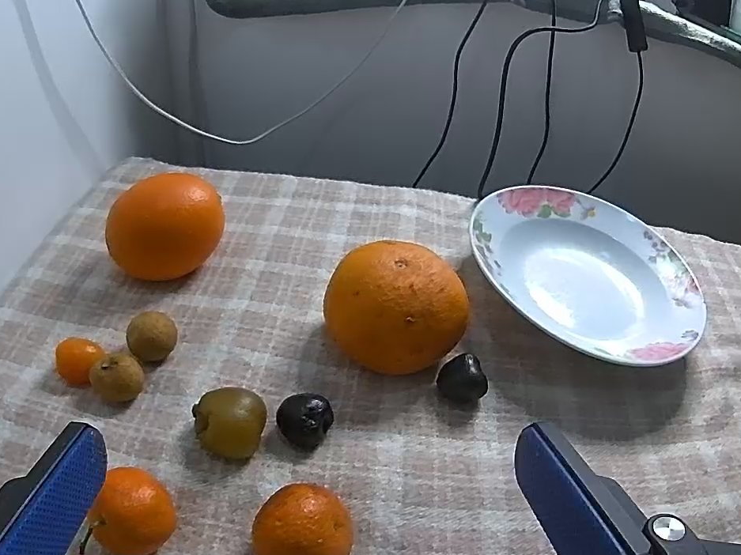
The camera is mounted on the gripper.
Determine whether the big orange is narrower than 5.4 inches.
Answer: Yes
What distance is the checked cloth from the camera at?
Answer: 6.9 inches
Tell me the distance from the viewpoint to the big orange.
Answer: 8.9 inches
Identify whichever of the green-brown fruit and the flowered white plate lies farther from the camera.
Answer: The flowered white plate
